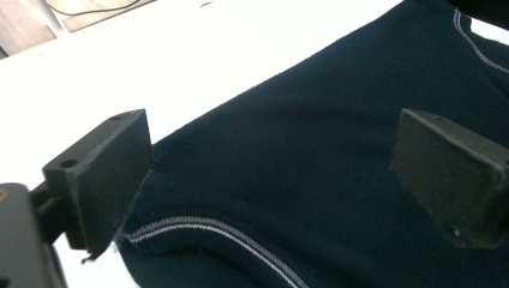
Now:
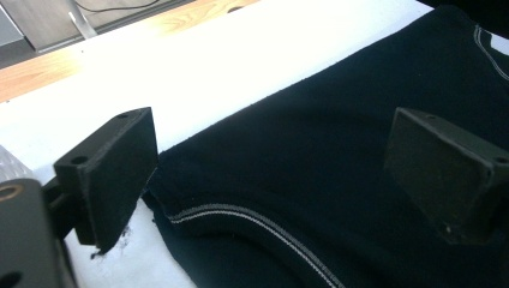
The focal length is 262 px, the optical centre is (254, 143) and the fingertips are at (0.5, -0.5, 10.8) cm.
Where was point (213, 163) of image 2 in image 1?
[179, 170]
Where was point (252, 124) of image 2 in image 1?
[223, 125]
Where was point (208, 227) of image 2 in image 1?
[171, 243]
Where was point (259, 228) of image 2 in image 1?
[228, 241]
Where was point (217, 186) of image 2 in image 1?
[182, 196]
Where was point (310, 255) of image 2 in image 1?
[285, 268]
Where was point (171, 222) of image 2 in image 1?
[129, 241]
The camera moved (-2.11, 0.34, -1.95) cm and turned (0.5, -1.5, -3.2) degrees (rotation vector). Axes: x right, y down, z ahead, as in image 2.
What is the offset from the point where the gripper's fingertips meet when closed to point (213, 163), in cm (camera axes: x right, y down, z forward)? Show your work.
In image 1: (179, 170)
Lens distortion: small
Corrected for the turn = (179, 170) rotated by (-0.5, 1.5, 3.2) degrees = (185, 168)
Parallax in x = 185 - 213 = -28 px
Pixels from centre = 185 - 254 = -69 px
Depth = (focal length × move right - pixels from centre × move ahead) / parallax = (262 × (-2.11) - (-69) × (-1.95)) / (-28) = (-552.82 - 134.55) / (-28) = -687.37 / (-28) = 24.5 cm
Right of the camera = (x - centre x) × depth / focal length = (213 - 254) × 24.5 / 262 = -3.8 cm
Down from the camera = (y - centre y) × depth / focal length = (163 - 143) × 24.5 / 262 = 1.9 cm
Offset = (right, down, depth) - fingertips = (-3.8, 1.9, 24.5) - (0.5, -0.5, 10.8) = (-4.3, 2.4, 13.7) cm
Between the fingers? no
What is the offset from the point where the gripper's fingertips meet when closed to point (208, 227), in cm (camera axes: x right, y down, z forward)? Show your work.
In image 1: (171, 243)
Lens distortion: small
Corrected for the turn = (171, 243) rotated by (-0.5, 1.5, 3.2) degrees = (173, 240)
Parallax in x = 173 - 208 = -35 px
Pixels from centre = 173 - 254 = -81 px
Depth = (focal length × move right - pixels from centre × move ahead) / parallax = (262 × (-2.11) - (-81) × (-1.95)) / (-35) = (-552.82 - 157.95) / (-35) = -710.77 / (-35) = 20.3 cm
Right of the camera = (x - centre x) × depth / focal length = (208 - 254) × 20.3 / 262 = -3.6 cm
Down from the camera = (y - centre y) × depth / focal length = (227 - 143) × 20.3 / 262 = 6.5 cm
Offset = (right, down, depth) - fingertips = (-3.6, 6.5, 20.3) - (0.5, -0.5, 10.8) = (-4.1, 7.0, 9.5) cm
Between the fingers? no
